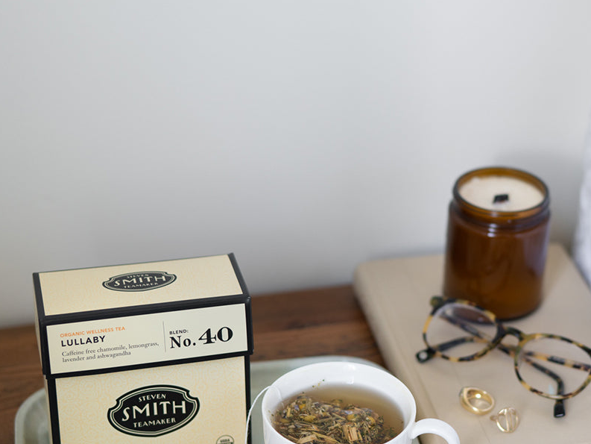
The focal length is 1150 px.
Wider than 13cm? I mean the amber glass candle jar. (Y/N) N
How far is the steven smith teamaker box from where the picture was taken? 73.2cm
